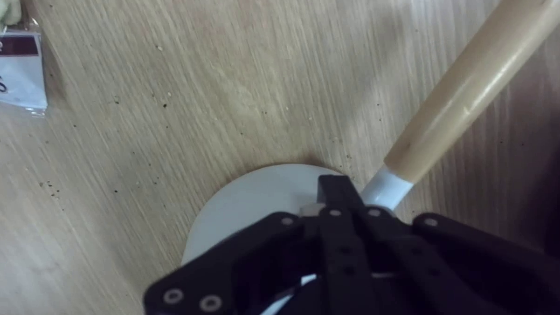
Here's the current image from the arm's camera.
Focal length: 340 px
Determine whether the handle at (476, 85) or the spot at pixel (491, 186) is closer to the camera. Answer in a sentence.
Measured from the camera, the closer of the handle at (476, 85) and the spot at pixel (491, 186) is the handle at (476, 85).
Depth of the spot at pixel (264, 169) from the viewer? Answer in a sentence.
The distance between the lens and the spot at pixel (264, 169) is 25.0cm.
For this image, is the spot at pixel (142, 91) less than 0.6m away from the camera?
yep
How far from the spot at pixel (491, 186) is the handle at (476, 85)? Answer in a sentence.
The spot at pixel (491, 186) lies at a distance from the handle at (476, 85) of about 15.3cm.
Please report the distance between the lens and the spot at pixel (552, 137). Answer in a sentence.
The range from the camera to the spot at pixel (552, 137) is 26.4cm.
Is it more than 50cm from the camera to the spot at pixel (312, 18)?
nope
